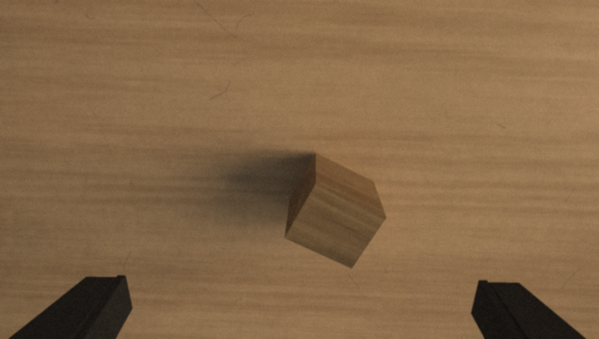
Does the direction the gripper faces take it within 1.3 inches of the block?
yes
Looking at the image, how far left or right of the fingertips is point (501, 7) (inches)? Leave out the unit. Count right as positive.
2.3
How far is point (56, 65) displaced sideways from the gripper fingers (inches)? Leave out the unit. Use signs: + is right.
-3.1
